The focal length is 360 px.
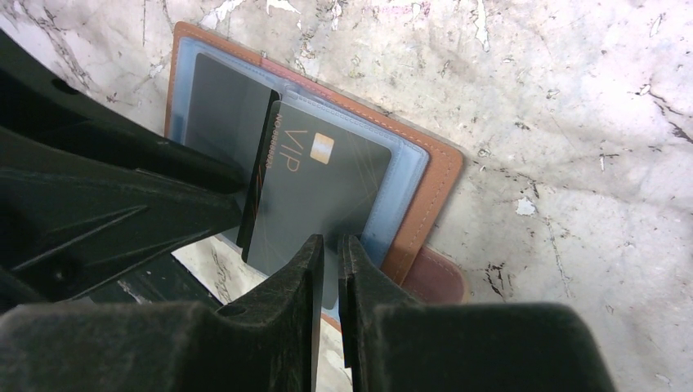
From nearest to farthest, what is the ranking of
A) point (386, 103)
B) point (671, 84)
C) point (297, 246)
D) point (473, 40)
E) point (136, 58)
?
point (671, 84)
point (473, 40)
point (386, 103)
point (297, 246)
point (136, 58)

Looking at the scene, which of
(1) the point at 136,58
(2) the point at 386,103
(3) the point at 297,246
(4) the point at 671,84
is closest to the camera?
(4) the point at 671,84

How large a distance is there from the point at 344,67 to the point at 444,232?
3.01 inches

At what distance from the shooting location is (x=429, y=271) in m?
0.141

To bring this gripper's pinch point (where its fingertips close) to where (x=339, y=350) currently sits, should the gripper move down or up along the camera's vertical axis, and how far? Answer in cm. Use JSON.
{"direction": "down", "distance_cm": 6.0}

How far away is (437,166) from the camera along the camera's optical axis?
0.129 meters

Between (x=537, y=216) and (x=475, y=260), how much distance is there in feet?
0.091

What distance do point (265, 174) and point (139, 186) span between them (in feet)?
0.172

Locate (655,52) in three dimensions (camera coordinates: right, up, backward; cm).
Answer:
(8.2, 3.9, -9.4)

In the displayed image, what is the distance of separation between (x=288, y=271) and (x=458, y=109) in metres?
0.079

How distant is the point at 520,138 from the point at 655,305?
0.065m

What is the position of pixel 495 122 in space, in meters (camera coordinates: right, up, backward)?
(0.049, 0.025, -0.118)

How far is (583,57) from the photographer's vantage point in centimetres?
10.2

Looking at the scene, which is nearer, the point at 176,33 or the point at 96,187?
the point at 96,187

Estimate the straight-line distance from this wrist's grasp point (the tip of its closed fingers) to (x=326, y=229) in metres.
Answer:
0.009

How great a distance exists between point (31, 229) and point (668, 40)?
0.683ft

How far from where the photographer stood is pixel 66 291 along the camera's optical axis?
13.9cm

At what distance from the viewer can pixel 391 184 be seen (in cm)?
13.7

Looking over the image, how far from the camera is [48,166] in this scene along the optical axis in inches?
4.58

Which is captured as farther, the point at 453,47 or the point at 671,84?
the point at 453,47

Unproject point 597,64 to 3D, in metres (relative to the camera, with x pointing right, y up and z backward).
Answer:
(0.071, 0.038, -0.100)

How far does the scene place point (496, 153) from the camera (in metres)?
0.120

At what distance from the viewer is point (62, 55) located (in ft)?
0.851

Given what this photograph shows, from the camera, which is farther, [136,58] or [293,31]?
[136,58]

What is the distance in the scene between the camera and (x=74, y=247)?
0.447ft

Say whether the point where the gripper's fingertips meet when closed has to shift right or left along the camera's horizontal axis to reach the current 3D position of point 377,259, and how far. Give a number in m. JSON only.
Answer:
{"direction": "right", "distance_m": 0.019}

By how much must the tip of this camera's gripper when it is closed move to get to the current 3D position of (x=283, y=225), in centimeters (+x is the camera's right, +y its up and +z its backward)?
(-2.4, 0.5, -1.8)
